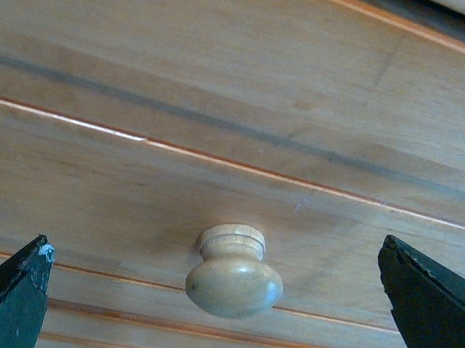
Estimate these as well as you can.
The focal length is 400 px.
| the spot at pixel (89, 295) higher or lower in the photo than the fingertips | Lower. |
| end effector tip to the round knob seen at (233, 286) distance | 0.5 in. |
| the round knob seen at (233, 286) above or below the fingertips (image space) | Below. |
